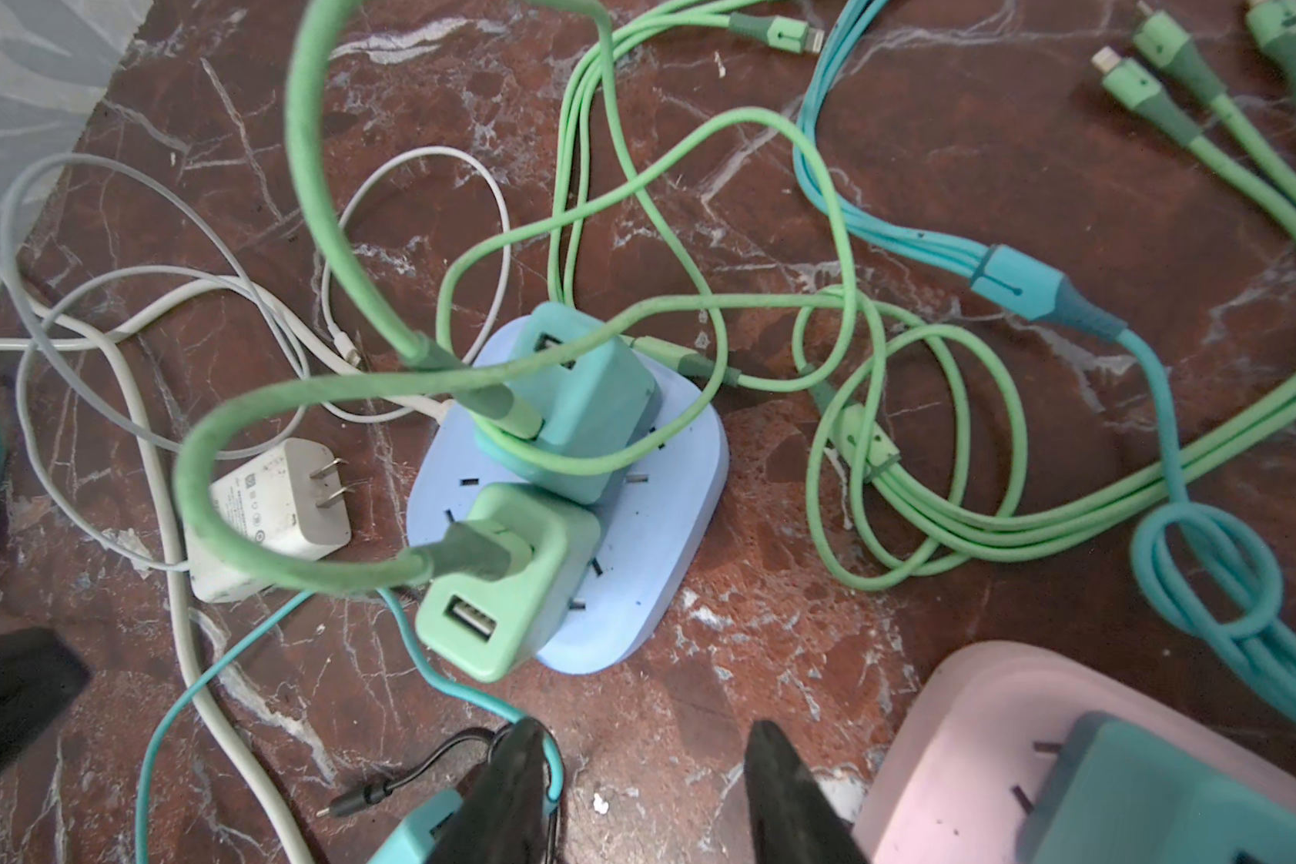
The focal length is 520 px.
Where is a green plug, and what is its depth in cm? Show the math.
Position in the image: (1131, 82)
Endpoints: (1097, 53), (1192, 140)
Apparent size = sqrt((1192 - 1097)**2 + (140 - 53)**2) = 129 px
Actual size ~ 3.9 cm
Distance = focal length * actual size / apparent size = 520 * 3.9 / 129 = 15.7 cm
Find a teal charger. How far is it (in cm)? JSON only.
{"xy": [1146, 829], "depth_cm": 9.2}
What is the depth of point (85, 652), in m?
0.264
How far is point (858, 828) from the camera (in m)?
0.141
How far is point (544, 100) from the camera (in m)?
0.240
